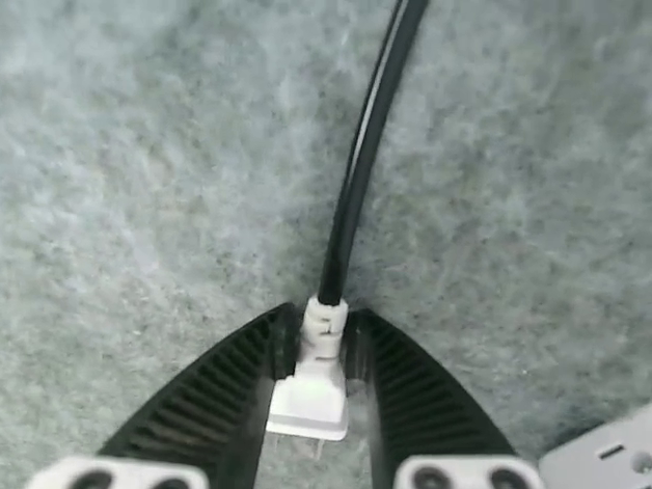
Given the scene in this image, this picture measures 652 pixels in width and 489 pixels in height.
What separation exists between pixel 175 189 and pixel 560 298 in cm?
9.4

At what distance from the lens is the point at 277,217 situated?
10.8 cm

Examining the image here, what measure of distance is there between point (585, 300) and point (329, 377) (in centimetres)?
6.5

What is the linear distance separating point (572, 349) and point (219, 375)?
0.287ft

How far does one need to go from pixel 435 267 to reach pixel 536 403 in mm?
53

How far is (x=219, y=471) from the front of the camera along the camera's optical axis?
78 millimetres

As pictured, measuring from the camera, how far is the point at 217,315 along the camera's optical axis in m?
0.122

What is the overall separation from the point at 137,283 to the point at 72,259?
0.65 inches

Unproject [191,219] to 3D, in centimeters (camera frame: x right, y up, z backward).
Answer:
(-3.1, 0.6, -11.0)

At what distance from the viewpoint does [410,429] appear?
0.086 m

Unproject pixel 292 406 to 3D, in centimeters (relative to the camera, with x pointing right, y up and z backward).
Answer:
(-0.9, -4.2, -12.3)

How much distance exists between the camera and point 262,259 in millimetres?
113

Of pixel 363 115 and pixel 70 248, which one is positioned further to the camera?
pixel 70 248

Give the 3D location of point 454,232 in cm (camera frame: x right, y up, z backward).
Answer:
(2.9, 0.3, -10.6)

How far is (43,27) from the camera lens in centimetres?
9.3

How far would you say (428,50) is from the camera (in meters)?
0.090

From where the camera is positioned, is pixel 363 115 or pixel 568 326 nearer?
pixel 363 115

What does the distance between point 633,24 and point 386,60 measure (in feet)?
0.150

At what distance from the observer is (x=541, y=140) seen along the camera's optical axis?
9.6 cm

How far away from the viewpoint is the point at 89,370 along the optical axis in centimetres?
13.4
